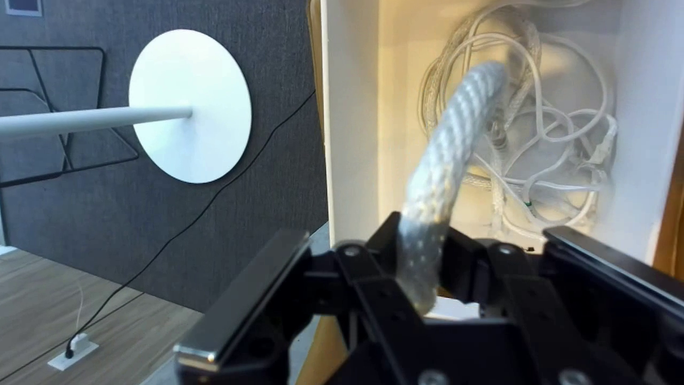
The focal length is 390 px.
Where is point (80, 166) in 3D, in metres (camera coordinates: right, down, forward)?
(-1.238, -0.127, 1.863)

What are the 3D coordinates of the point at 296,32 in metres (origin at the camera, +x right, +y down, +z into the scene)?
(-0.153, -0.544, 1.334)

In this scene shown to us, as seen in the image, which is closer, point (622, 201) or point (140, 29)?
point (622, 201)

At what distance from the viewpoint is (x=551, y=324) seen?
0.084m

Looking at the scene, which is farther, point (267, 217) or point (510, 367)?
point (267, 217)

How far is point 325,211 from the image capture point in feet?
4.780

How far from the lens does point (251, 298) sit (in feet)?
0.333

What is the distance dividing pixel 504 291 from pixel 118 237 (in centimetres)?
211.9

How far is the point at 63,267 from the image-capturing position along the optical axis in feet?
6.730

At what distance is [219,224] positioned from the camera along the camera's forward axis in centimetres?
164.6

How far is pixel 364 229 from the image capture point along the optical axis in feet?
1.734

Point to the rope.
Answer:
(453,145)

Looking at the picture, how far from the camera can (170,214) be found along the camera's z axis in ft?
5.679

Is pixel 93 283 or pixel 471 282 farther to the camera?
pixel 93 283

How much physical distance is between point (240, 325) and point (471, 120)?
0.378ft

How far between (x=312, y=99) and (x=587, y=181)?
1.039m

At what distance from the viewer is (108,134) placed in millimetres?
1750

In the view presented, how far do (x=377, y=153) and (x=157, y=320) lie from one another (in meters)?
1.570
